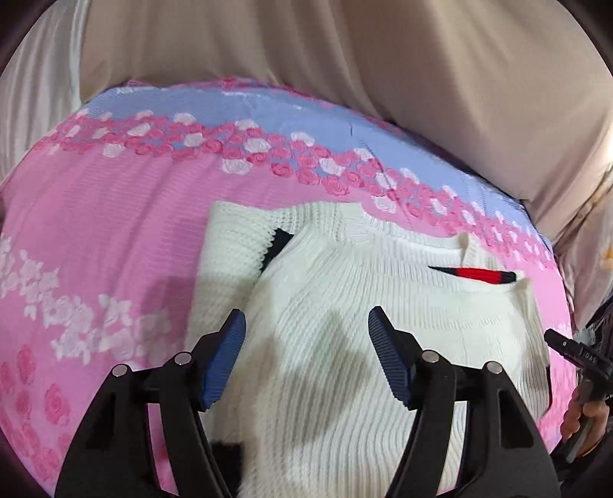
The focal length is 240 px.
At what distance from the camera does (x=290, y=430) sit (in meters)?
0.106

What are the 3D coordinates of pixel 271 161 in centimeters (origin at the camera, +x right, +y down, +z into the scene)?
(-4.2, -11.5, 27.9)

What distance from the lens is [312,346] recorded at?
5.47 inches

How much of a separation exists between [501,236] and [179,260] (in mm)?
551

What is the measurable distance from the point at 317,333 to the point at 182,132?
314 millimetres

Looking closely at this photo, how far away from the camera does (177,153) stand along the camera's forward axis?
0.247 meters

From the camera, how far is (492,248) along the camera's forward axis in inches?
12.78

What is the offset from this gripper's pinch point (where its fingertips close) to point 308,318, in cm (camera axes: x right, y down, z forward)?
(0.2, 0.8, 2.0)

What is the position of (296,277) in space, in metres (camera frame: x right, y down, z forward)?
(-0.006, 0.017, 0.168)

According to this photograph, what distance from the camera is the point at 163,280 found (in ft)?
0.547

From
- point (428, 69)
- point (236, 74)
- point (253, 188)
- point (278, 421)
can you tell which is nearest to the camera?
point (278, 421)

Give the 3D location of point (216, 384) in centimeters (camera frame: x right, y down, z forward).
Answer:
(-3.3, 4.9, 7.4)

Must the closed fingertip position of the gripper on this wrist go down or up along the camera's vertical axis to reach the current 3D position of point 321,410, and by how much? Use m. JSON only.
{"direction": "down", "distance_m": 0.058}

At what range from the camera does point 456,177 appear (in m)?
0.435

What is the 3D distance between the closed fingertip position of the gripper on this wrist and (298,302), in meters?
0.026

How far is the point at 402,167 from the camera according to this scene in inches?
14.71

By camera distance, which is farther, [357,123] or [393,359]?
[357,123]

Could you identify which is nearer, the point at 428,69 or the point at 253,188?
the point at 253,188

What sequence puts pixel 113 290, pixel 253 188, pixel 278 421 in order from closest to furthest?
pixel 278 421, pixel 113 290, pixel 253 188

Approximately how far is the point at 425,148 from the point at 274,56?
43.8 cm

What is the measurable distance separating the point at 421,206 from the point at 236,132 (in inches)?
11.58

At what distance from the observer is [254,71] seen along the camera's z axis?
433 mm

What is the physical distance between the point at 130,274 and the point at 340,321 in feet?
0.571

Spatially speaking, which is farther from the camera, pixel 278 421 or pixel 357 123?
pixel 357 123

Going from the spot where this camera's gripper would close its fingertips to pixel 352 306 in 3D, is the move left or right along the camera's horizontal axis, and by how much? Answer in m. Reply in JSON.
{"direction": "right", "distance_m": 0.035}

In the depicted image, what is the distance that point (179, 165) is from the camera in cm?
23.6

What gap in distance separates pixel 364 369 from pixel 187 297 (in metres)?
0.141
